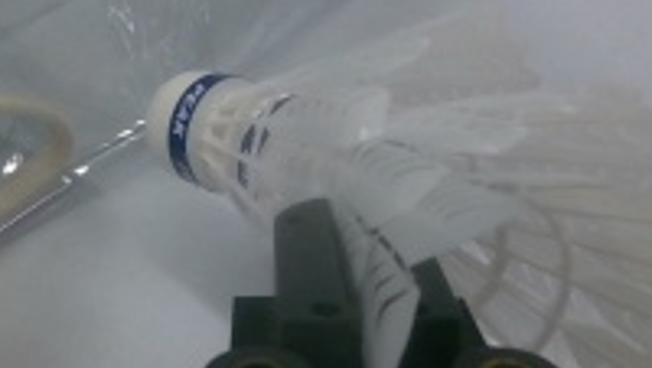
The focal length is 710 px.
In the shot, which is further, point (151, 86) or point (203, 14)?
point (203, 14)

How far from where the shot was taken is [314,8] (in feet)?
0.848

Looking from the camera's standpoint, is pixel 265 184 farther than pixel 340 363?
Yes

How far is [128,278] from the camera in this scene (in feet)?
0.642

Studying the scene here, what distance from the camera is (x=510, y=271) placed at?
0.165 m

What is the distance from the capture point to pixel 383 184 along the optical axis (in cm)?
12.8

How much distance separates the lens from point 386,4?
9.93 inches

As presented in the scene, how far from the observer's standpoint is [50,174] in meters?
0.216

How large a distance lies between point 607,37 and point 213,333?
144 mm

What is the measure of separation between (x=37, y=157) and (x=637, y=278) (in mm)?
171

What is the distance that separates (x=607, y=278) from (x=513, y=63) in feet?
0.258

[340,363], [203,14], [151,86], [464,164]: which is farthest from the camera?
[203,14]

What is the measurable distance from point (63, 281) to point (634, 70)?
17.4 centimetres

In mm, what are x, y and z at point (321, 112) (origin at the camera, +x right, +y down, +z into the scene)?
(-1, -16, 157)

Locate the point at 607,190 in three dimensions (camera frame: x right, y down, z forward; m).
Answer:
(0.066, 0.002, 0.172)

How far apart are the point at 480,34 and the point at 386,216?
0.128m

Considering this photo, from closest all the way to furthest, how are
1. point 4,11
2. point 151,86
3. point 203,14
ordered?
1. point 151,86
2. point 203,14
3. point 4,11

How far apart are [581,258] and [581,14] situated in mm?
95

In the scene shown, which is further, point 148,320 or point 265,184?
point 148,320

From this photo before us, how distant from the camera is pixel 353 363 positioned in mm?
78

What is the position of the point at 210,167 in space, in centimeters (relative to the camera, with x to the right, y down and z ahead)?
(-2.8, -0.4, 16.8)

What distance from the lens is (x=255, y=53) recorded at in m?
0.249

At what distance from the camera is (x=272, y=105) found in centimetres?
16.4
